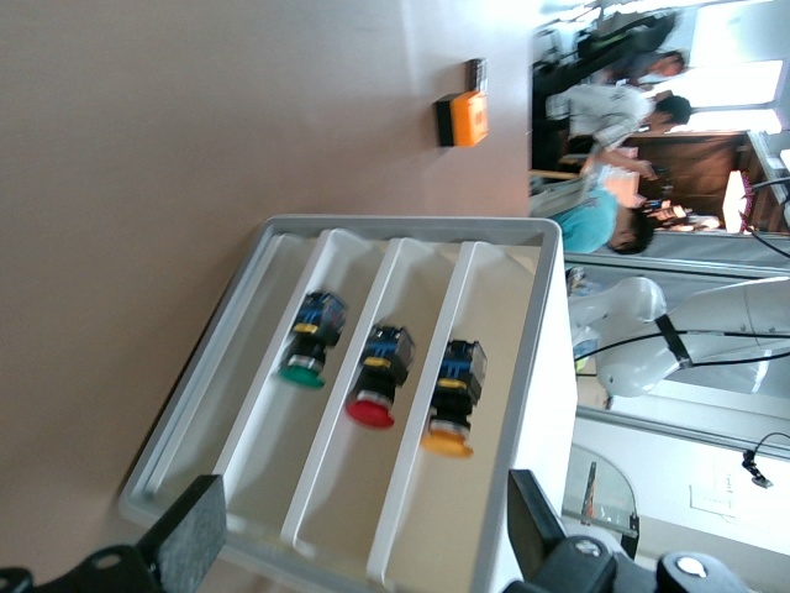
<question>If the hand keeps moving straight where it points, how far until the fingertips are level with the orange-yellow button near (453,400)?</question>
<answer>~0.16 metres</answer>
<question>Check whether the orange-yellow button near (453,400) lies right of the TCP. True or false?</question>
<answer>True</answer>
